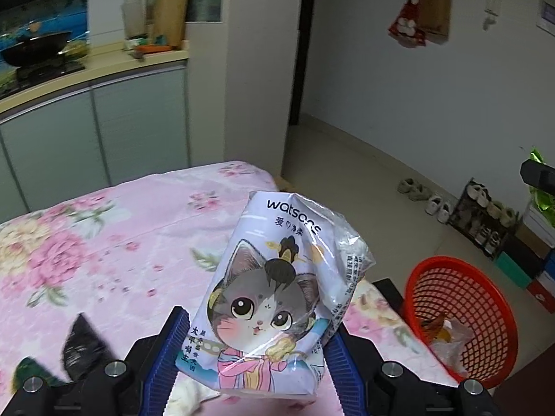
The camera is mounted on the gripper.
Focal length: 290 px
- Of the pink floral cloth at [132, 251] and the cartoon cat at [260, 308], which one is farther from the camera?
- The pink floral cloth is farther.
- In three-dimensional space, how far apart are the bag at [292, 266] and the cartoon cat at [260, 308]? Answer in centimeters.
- approx 1.7 cm
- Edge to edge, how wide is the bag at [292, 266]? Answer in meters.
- Something like 0.045 m.
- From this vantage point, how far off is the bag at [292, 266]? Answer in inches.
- Around 3.7 in.
